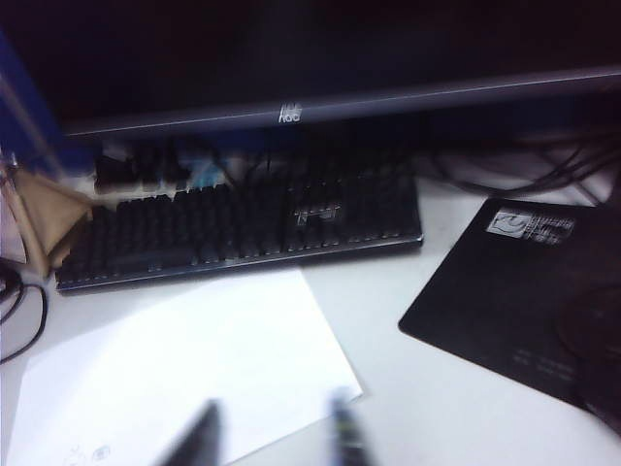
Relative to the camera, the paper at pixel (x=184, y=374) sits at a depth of 40.6 cm.
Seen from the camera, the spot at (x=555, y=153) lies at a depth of 53.1 cm.
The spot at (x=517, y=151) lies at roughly 55.3 cm from the camera.
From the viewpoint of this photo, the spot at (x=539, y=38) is 36.8 cm away.
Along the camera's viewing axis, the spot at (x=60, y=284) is 52.8 cm out.
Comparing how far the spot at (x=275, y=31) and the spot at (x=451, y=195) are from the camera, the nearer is the spot at (x=275, y=31).
